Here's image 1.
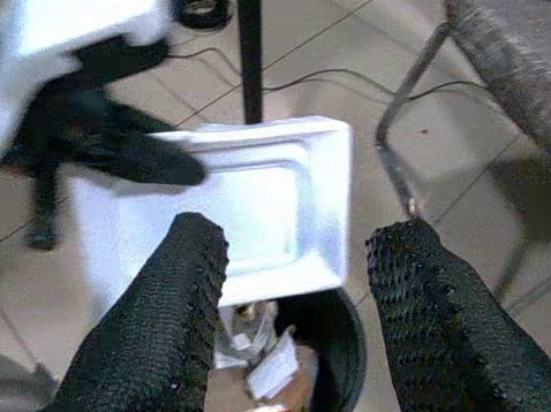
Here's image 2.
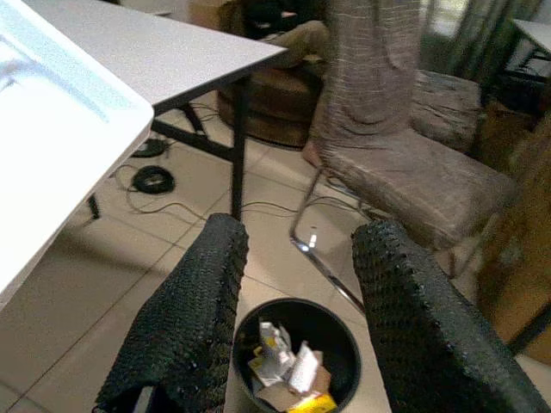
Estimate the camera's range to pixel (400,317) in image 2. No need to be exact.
approximately 72mm
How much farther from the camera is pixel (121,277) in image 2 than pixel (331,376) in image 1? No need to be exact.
442mm
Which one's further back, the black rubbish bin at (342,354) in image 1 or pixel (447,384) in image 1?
the black rubbish bin at (342,354) in image 1
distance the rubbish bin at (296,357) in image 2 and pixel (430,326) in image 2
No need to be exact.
approximately 745mm
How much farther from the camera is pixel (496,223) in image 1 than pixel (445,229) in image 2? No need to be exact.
131mm
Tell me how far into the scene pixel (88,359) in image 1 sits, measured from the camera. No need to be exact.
approximately 62mm
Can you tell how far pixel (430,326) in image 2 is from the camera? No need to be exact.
approximately 62mm
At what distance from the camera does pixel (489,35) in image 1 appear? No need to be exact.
approximately 572mm
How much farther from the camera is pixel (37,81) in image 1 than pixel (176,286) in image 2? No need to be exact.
90mm
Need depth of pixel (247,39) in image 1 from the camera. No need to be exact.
approximately 566mm
